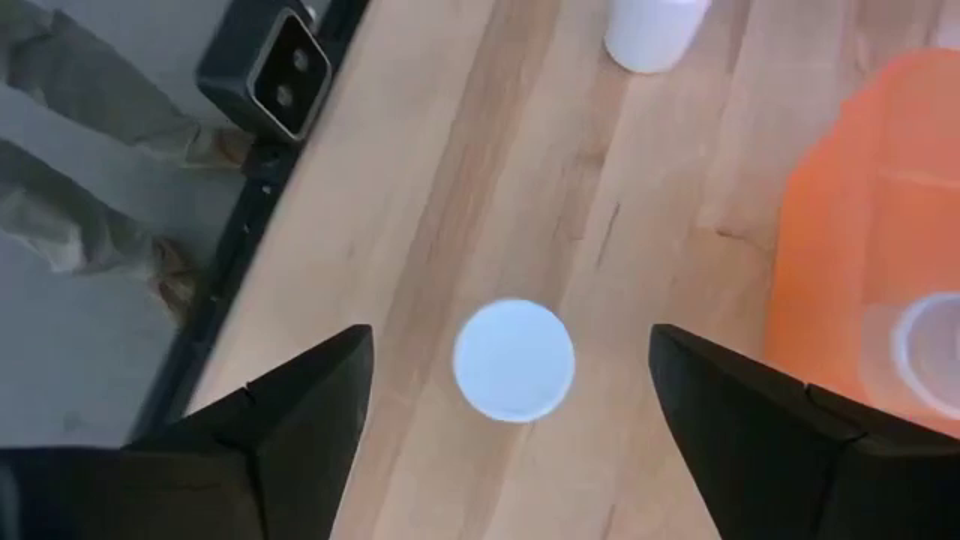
Query: Let me know whether the pill bottle at (x=512, y=360) exceeds 0.82 inches in width. Format: JSON
Result: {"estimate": true}
Query: I'd like to know the distance between the top bottle at (x=651, y=35) and the pill bottle at (x=512, y=360). I need it in inches. Format: JSON
Result: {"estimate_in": 6}
Query: What depth does the camera see the top bottle at (x=651, y=35) at (inches)? Format: JSON
Result: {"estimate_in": 8}
